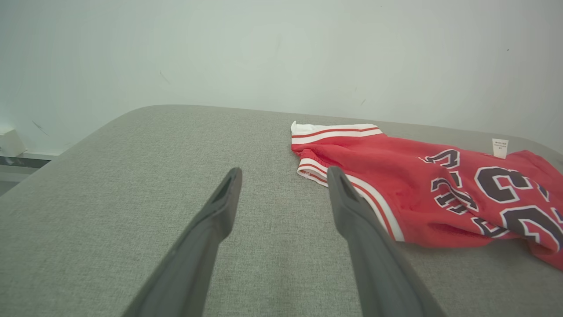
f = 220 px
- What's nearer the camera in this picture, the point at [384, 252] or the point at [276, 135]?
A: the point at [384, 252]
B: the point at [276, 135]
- A
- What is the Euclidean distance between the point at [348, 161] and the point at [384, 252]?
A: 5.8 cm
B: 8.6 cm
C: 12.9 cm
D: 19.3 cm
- D
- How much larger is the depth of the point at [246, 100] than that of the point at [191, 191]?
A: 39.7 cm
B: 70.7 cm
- A
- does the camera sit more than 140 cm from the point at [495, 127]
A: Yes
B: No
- B
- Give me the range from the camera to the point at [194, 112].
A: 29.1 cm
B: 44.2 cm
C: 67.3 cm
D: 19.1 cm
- B
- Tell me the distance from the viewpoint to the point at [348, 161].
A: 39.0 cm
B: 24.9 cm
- B
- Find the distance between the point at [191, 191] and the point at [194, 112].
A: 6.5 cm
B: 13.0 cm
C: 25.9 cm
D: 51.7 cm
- C
